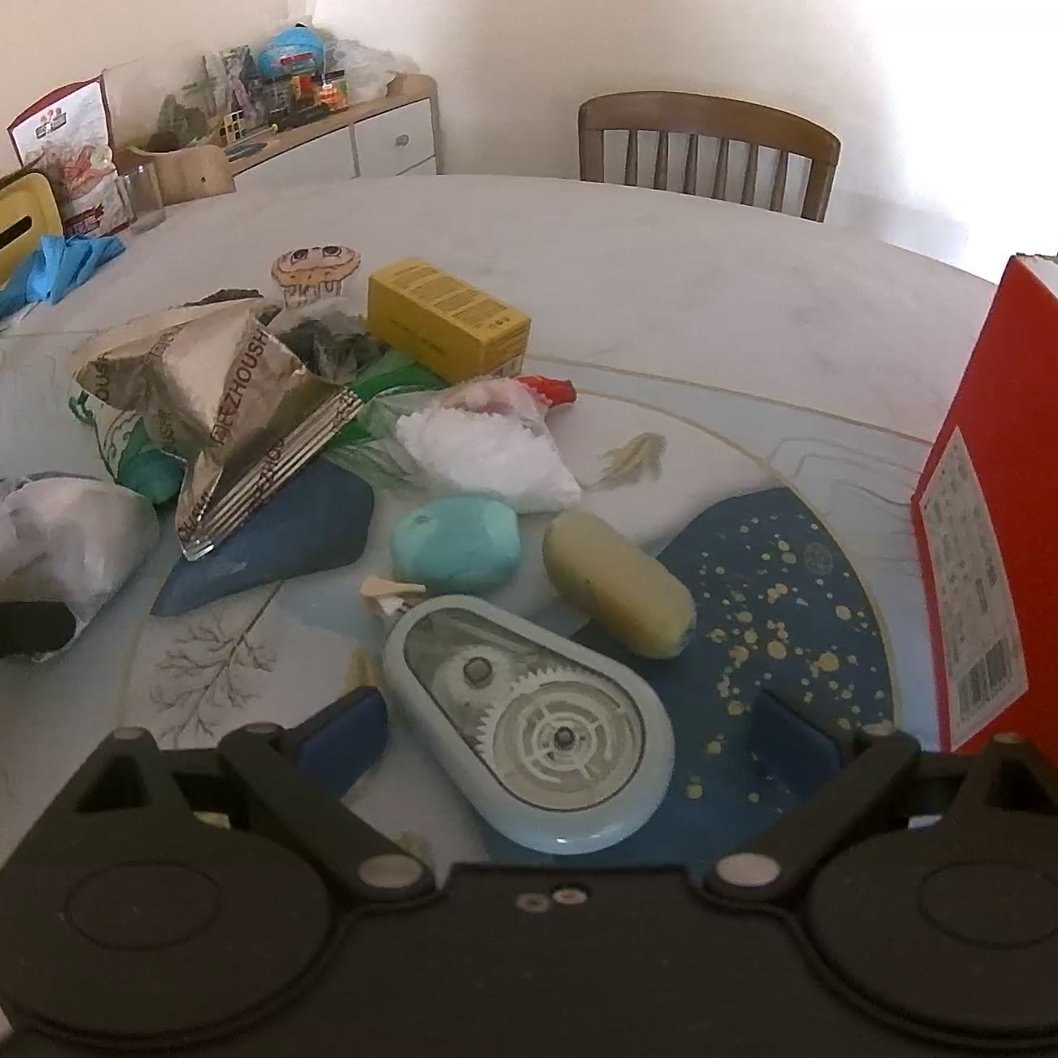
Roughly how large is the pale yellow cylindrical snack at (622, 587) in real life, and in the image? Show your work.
Real size ≈ 5.1 cm
Endpoints: (547, 530), (689, 639)
Size in the image = sqrt((689 - 547)^2 + (639 - 530)^2) = 179 px
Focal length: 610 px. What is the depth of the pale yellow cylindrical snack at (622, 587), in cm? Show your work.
Depth = focal length * real size / size in the image = 610 * 5.1 / 179 = 17.4 cm
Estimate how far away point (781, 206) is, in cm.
90.2
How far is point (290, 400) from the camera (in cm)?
20.5
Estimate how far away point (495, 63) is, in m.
0.869
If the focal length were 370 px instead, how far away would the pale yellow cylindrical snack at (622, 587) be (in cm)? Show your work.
Depth = focal length * real size / size in the image = 370 * 5.1 / 179 = 10.5 cm
